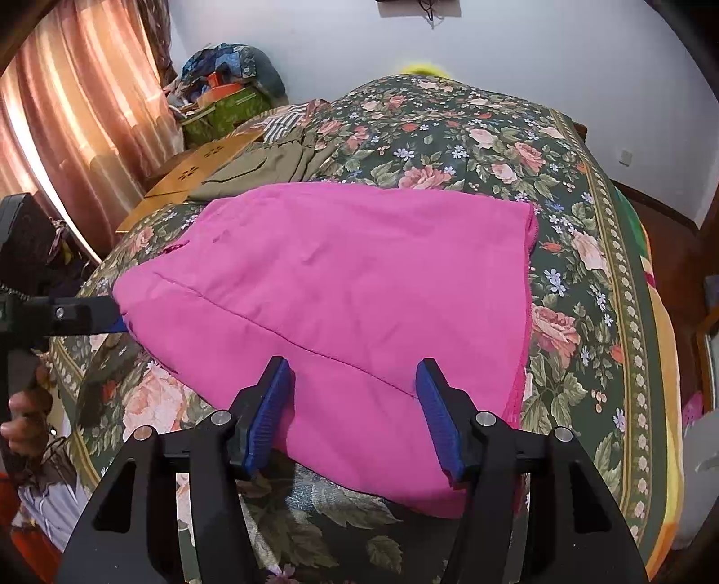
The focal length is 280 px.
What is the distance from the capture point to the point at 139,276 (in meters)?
0.168

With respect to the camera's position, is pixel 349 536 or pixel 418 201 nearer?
pixel 349 536

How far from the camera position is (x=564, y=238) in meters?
0.217

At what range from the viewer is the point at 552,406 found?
0.120 meters

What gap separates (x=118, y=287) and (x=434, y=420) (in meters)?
0.227

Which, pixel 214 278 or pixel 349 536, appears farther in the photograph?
pixel 214 278

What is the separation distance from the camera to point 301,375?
0.116 meters

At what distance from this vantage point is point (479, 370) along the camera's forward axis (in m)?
0.114

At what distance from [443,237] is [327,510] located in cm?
17.6

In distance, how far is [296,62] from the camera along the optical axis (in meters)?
1.189

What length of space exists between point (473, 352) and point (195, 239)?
0.725 feet

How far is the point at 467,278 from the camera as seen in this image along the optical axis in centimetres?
15.6

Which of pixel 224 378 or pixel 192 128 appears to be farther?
pixel 192 128

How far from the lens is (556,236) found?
222 millimetres

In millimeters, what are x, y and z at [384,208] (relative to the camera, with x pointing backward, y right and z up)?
(-206, 26, 70)

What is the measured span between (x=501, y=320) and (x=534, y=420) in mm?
58

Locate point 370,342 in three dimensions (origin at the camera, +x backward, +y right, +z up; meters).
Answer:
(-0.129, 0.009, -0.021)
